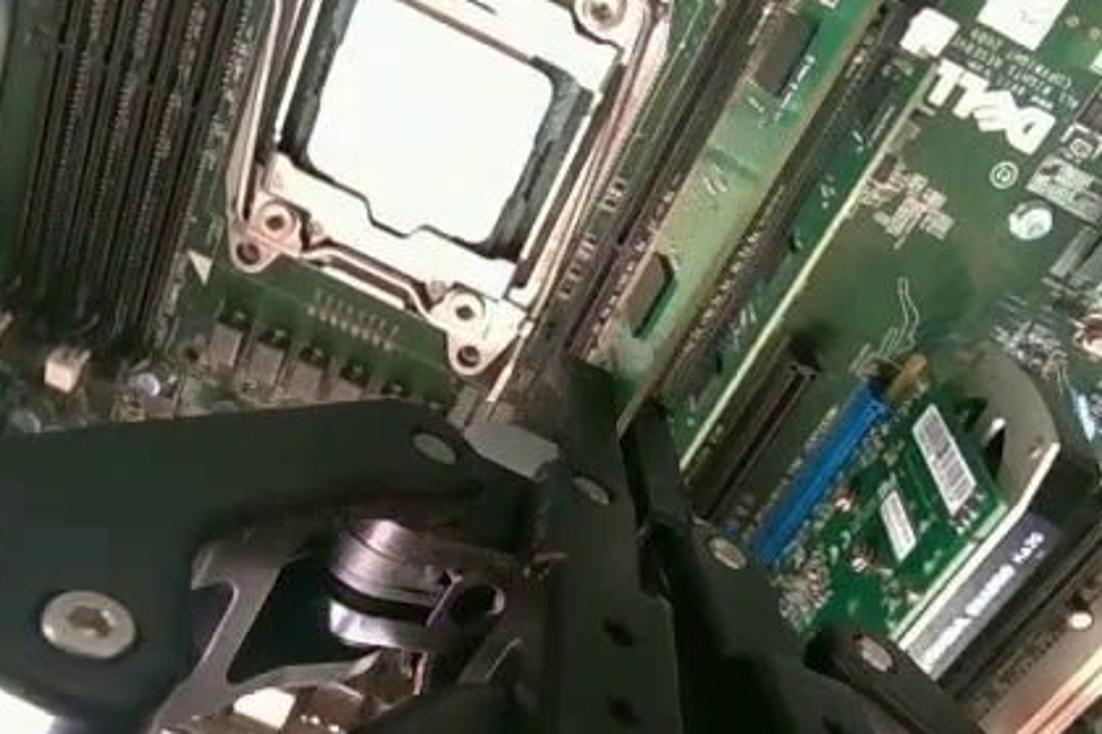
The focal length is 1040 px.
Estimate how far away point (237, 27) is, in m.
0.215
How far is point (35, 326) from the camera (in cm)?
24.6
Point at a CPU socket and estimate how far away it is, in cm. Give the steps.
Pixel: (460, 66)
Endpoints: (255, 73), (614, 165)
Span in the image = sqrt((614 - 255)^2 + (165 - 73)^2) = 371 px
Real span ≈ 7.7 cm
Depth = focal length * real span / span in the image = 1040 * 7.7 / 371 = 21.6 cm
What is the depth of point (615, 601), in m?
0.100
